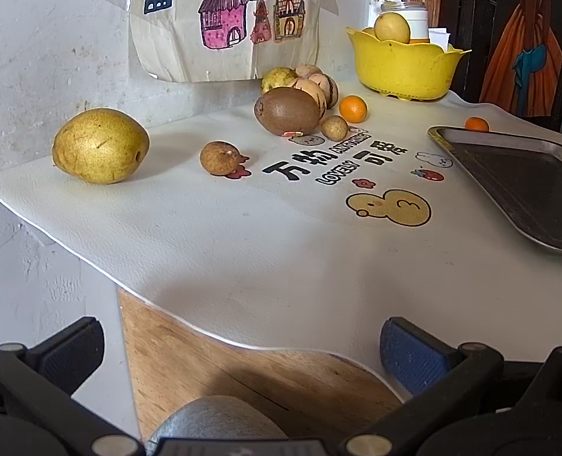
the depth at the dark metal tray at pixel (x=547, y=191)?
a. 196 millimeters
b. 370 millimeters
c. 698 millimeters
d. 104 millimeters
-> b.
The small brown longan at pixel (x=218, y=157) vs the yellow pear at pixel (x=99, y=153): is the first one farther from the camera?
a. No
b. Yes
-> b.
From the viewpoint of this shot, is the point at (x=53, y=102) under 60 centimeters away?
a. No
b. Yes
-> b.
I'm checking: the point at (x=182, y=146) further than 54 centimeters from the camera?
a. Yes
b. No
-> b.
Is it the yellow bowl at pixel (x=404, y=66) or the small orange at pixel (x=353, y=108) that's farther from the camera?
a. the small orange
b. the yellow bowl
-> b.
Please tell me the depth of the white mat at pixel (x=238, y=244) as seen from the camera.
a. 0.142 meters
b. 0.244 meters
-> b.
